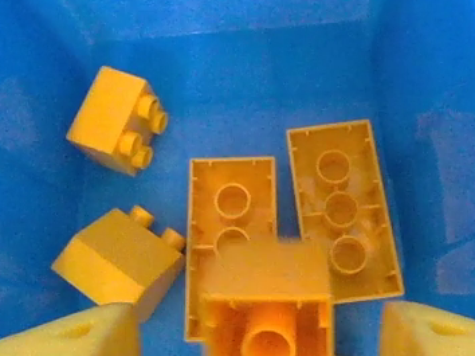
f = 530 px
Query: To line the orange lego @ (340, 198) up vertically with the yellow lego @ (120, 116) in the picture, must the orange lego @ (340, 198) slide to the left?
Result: yes
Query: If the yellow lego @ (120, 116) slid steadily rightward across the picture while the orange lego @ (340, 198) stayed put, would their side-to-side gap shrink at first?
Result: yes
